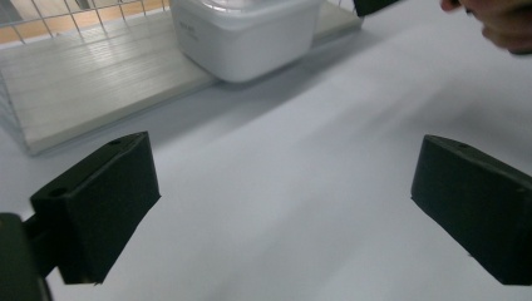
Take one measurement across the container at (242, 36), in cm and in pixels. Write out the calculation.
True size ~ 12.9 cm
Edge pixels: (178, 41), (311, 41)
Apparent size = 311 - 178 = 133 px
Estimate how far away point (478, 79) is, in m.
0.311
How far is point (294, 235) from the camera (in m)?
0.171
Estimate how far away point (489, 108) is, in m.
0.275
